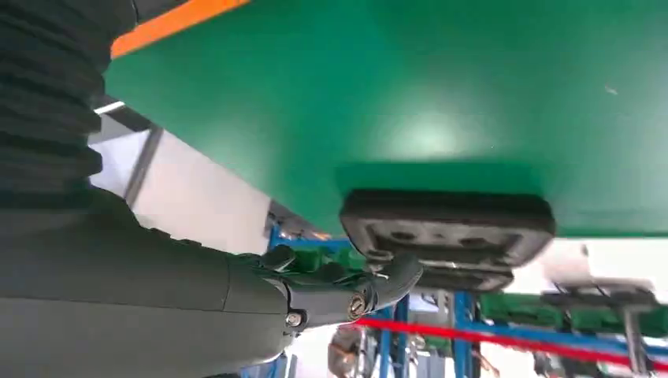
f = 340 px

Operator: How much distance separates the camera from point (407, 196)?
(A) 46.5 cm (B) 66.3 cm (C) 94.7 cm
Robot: A
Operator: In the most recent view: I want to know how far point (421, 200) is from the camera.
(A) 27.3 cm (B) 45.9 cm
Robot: B
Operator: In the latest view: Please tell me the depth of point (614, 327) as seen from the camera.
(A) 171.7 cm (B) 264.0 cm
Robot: A
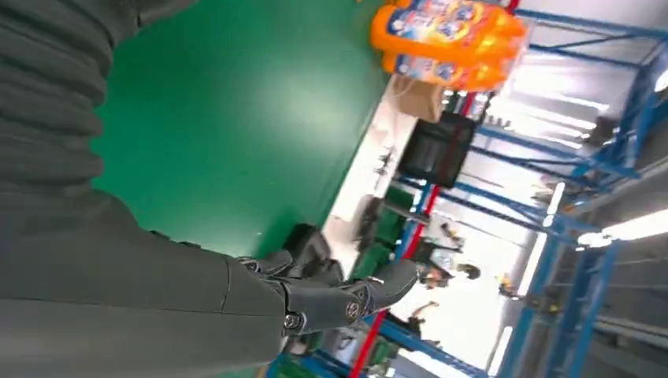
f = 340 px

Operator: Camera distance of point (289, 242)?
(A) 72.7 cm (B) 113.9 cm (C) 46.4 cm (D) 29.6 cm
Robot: A
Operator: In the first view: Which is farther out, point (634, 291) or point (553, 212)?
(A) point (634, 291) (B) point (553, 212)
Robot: A
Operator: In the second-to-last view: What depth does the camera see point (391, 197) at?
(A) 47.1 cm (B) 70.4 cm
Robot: A
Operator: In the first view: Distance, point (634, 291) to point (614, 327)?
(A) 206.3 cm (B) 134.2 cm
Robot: B
